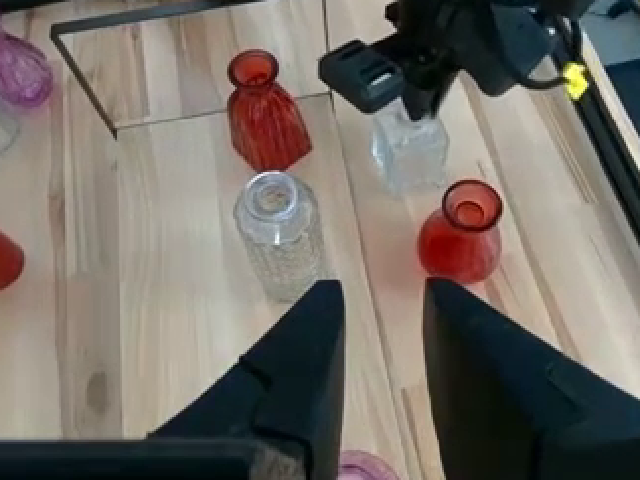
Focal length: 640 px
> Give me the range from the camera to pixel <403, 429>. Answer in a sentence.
I'd say 50.8 cm.
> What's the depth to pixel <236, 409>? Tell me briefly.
Around 6.4 cm.
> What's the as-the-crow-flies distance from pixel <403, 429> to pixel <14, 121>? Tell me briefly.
About 47.1 cm apart.
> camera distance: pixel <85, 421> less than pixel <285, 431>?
no
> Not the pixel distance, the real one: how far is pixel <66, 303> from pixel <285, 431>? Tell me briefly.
Estimated: 55.2 cm.
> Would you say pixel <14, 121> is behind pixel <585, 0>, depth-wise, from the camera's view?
yes
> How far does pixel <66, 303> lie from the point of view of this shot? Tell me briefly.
Around 56.6 cm.
